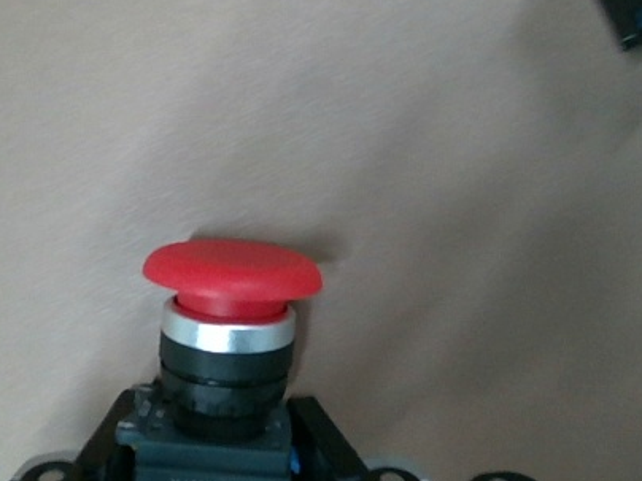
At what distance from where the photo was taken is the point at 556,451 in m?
0.159

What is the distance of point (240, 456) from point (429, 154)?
82 millimetres

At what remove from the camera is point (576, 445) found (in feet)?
0.521

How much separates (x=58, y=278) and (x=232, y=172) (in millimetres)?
54

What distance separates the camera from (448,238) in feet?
0.507

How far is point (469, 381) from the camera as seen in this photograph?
15.8 cm

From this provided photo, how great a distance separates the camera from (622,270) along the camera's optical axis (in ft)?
0.508

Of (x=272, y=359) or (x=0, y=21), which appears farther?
(x=0, y=21)

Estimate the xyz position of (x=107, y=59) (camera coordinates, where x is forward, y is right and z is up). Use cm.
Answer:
(15.0, -5.5, 4.6)

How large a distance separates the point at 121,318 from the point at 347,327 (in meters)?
0.058

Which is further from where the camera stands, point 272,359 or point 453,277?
point 453,277

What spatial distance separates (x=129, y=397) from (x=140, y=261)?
34 mm

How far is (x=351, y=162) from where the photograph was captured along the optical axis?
0.153 meters

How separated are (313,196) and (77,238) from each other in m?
0.062

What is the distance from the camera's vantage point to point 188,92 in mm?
151

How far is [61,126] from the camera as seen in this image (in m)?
0.152

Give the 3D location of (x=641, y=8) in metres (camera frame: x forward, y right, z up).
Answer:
(0.135, 0.068, 0.050)

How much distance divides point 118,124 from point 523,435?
0.127m

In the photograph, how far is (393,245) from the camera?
154 millimetres

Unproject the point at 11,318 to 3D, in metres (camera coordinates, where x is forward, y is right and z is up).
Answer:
(0.157, -0.082, -0.021)
